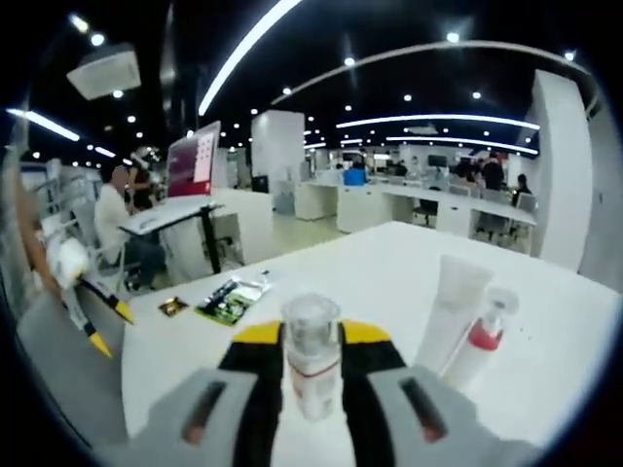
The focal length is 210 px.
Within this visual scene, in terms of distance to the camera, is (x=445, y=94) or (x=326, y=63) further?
(x=445, y=94)

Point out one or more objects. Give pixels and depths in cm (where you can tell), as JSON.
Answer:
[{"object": "red band", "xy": [480, 339]}, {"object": "white table", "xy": [389, 263], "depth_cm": 56.0}, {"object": "office", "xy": [146, 224], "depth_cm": 37.4}, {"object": "small clear-capped bottle", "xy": [312, 362]}, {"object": "white tube", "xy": [456, 300], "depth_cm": 15.2}]

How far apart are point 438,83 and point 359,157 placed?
2.822m

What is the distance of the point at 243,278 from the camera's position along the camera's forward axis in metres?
0.492

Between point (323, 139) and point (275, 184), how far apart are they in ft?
6.663

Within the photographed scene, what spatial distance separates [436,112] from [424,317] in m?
5.155

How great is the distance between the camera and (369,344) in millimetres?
83

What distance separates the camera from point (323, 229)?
3.400 m

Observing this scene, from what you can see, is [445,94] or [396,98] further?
[396,98]

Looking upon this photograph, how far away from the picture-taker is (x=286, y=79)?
292.4cm

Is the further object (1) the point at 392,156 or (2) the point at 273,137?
(1) the point at 392,156

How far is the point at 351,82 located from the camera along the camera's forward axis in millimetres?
3060

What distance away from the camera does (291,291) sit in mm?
445

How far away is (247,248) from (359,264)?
1672 millimetres

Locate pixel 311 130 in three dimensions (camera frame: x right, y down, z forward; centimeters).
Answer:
(0.5, -277.7, 511.8)

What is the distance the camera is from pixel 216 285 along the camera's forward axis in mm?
457

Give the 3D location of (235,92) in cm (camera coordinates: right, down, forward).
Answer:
(-155.4, -282.3, 321.7)

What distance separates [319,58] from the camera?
224.8 centimetres
